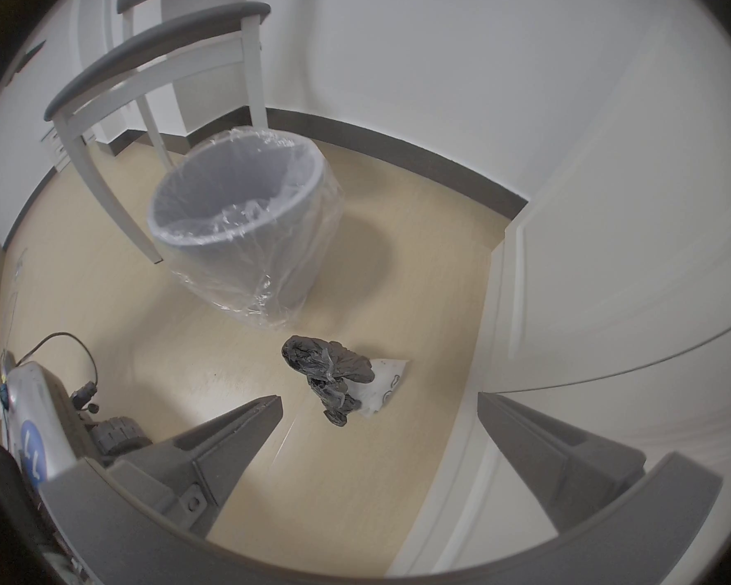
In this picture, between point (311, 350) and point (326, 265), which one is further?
point (326, 265)

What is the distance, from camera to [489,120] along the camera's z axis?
41.0cm

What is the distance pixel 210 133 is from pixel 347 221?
698 millimetres

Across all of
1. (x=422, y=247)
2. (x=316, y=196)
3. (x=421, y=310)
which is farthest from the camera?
(x=422, y=247)

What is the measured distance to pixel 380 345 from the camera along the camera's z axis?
0.39 metres

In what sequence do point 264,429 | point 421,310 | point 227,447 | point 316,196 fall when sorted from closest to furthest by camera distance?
point 227,447
point 264,429
point 316,196
point 421,310

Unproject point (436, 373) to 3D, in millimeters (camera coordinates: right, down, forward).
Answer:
(132, 154, 373)

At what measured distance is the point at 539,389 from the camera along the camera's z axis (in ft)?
0.58

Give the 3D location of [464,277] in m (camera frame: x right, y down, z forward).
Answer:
(0.237, -0.035, 0.479)

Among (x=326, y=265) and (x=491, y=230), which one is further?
(x=491, y=230)

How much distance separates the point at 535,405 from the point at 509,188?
24.86 inches

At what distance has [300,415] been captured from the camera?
31.7 cm

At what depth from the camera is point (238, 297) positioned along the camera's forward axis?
22.9 centimetres

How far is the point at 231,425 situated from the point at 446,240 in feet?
1.84

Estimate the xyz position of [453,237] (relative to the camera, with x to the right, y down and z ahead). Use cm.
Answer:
(23.4, -14.6, 53.3)

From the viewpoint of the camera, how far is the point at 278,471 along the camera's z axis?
0.880 ft

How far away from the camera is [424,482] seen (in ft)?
0.92

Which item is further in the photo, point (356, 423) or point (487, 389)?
point (356, 423)

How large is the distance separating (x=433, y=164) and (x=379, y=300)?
490 mm

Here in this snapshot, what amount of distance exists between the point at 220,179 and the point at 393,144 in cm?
53.8

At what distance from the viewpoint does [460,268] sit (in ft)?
1.61

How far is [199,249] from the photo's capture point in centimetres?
16.7

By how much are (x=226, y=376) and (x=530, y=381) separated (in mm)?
459
